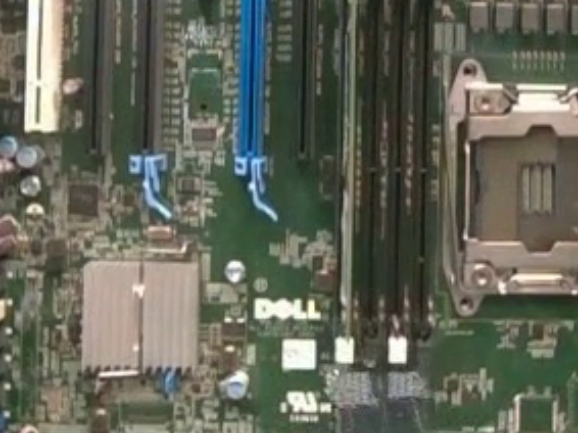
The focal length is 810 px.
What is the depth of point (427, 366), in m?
0.324
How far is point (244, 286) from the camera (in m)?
0.323
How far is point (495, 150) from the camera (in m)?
0.324
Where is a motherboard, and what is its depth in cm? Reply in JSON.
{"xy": [372, 115], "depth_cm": 32.4}
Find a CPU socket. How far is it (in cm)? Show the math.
Pixel: (540, 213)
Edges: (541, 294), (544, 83)
Size in pixels = √((544 − 541)² + (294 − 83)²) = 211 px
Actual size ≈ 8.4 cm
Distance from the camera = focal length × actual size ÷ size in pixels = 810 × 8.4 ÷ 211 = 32.2 cm
